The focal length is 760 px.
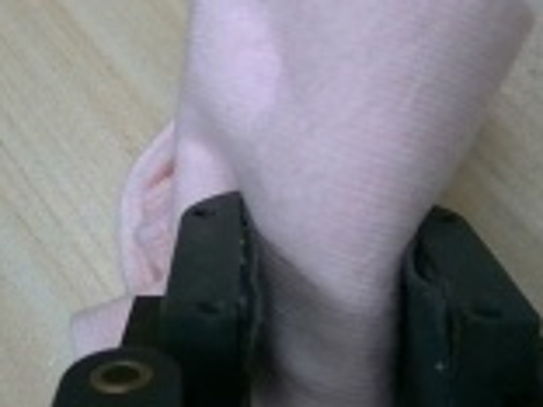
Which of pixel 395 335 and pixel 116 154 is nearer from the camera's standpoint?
pixel 395 335

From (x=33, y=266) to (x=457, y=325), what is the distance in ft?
0.302

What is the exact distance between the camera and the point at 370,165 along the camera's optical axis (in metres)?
0.083

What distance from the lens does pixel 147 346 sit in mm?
79

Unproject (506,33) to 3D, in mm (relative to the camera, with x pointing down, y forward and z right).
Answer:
(-18, 82, 25)

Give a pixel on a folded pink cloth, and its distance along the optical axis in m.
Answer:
[353, 60], 0.082 m

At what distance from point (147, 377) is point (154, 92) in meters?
0.081

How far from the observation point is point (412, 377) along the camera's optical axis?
0.270ft

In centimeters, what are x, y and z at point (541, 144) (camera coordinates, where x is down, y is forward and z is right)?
(-0.9, 11.6, 4.1)

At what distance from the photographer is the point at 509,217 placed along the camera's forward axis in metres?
0.115

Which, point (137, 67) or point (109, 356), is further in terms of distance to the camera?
point (137, 67)

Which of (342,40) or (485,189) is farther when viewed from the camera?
(485,189)

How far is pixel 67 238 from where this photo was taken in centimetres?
13.9

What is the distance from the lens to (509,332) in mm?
71

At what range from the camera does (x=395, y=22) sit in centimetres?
8.0

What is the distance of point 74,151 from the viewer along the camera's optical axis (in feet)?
0.467

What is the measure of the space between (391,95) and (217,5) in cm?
2.6

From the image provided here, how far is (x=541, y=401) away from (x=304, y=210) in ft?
0.107
